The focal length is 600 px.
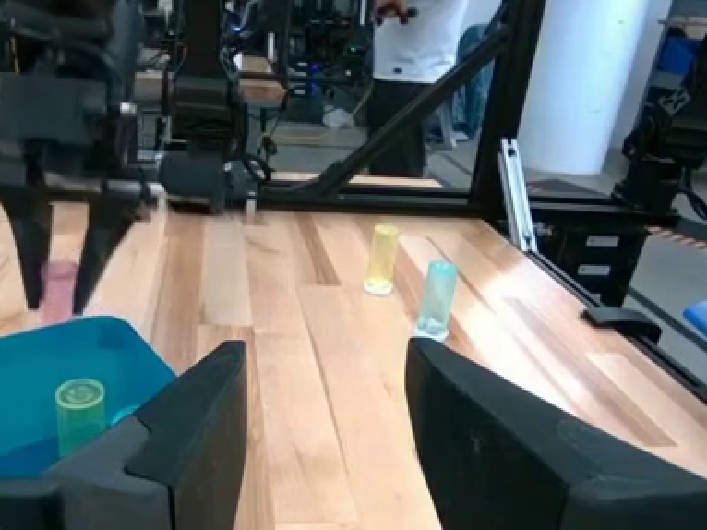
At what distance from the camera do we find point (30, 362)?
0.296m

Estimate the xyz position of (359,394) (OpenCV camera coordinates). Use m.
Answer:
(0.002, 0.088, 0.410)

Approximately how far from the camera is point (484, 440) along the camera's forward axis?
0.078 m

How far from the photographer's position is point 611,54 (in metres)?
3.590

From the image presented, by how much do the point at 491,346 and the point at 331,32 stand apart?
130.90 inches

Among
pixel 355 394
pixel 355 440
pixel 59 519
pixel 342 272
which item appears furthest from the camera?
pixel 342 272

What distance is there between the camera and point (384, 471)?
0.343 m

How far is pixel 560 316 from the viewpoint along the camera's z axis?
1.881 ft

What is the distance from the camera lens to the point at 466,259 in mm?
679

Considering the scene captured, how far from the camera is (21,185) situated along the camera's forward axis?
1.013ft

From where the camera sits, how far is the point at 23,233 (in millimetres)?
322

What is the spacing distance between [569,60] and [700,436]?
355.5 centimetres

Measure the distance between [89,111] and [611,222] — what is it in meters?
0.791

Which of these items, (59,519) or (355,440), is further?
(355,440)

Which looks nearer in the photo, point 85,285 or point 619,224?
point 85,285

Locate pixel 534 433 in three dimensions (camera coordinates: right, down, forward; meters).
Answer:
(0.021, 0.020, 0.073)

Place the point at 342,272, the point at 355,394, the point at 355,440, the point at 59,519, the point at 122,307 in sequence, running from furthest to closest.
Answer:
1. the point at 342,272
2. the point at 122,307
3. the point at 355,394
4. the point at 355,440
5. the point at 59,519

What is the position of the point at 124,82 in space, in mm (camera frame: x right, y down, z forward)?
(-130, -104, 324)

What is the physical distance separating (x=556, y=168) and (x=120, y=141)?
3765 mm

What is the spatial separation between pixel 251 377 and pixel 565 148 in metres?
3.688

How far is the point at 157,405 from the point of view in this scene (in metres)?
0.076

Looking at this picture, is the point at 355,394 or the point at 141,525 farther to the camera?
the point at 355,394

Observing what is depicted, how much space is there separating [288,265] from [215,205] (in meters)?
0.165
